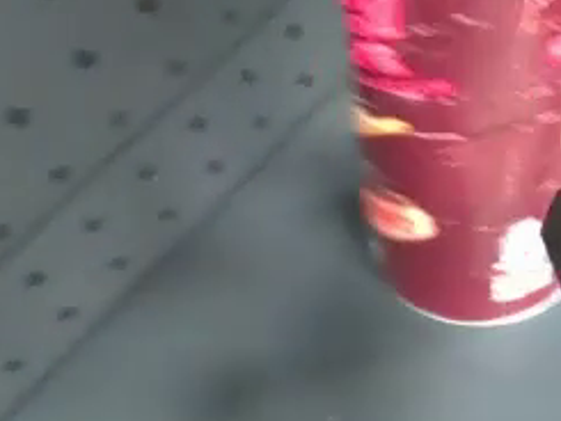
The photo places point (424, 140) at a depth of 7 inches.
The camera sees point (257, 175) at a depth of 11 inches.
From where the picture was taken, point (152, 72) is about 9 inches away.
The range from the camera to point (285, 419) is 9 inches.
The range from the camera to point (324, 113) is 12 inches.
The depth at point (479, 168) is 7 inches.
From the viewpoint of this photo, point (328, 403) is 9 inches away.
